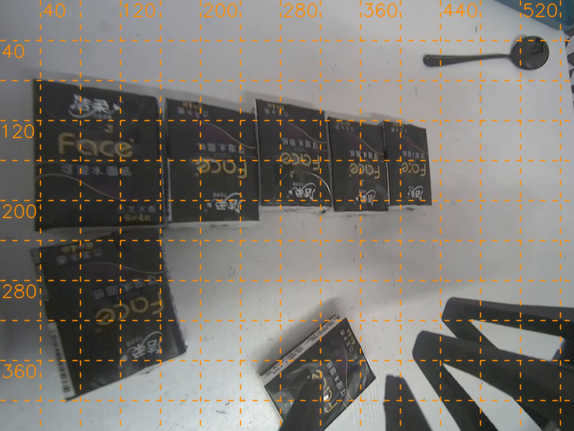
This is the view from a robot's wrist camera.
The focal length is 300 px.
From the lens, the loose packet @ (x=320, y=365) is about 18.8 cm away.
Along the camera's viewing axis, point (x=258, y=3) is 21.7 cm out.
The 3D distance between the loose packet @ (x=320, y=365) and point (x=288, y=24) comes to 22.9 cm.
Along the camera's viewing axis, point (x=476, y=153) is 30.6 cm out.
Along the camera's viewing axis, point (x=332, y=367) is 19.0 cm out.
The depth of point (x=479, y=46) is 32.3 cm.
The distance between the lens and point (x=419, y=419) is 6.7 cm.
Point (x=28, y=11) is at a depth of 16.8 cm.
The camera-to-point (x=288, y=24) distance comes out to 22.5 cm.
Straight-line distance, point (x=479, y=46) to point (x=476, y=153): 12.7 cm.
